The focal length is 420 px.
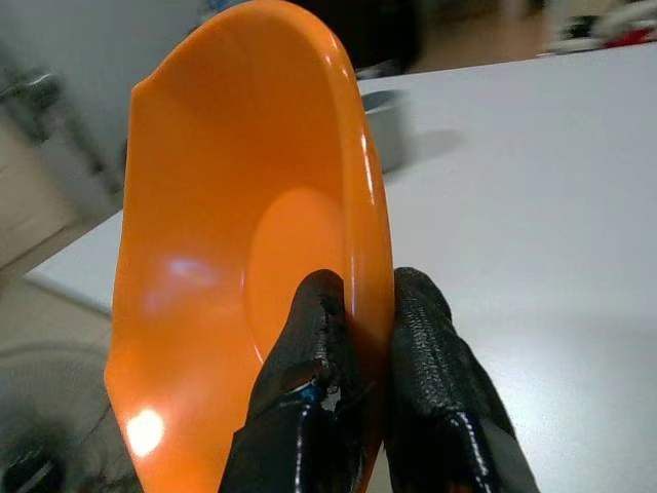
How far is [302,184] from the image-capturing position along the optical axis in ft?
0.540

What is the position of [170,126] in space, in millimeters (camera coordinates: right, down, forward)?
(-70, -51, 185)

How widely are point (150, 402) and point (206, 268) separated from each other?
6.8 centimetres

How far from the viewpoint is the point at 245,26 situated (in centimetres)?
12.1

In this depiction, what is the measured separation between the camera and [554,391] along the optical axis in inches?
9.22

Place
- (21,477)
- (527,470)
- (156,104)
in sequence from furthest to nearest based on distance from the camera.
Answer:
(21,477) > (156,104) > (527,470)

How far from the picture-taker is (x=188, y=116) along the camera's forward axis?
0.589 feet

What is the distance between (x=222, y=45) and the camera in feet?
0.448

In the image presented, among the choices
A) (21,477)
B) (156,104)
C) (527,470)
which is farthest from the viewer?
(21,477)

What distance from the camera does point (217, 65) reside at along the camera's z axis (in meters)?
0.148

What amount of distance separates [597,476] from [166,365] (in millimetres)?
214

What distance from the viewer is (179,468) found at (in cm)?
17.9

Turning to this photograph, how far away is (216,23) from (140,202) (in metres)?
0.102

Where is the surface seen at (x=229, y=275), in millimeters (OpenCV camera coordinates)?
(-49, 17, 207)

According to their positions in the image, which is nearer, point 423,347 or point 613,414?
point 423,347

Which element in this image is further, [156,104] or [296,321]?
[156,104]

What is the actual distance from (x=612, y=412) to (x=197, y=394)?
214mm

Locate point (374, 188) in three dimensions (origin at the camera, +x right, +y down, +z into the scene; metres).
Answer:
(0.009, -0.010, 0.077)

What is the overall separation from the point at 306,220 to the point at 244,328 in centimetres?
7.0

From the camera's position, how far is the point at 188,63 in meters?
0.157

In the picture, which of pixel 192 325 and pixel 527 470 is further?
pixel 192 325

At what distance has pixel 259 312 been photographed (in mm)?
193

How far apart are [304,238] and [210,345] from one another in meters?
0.082
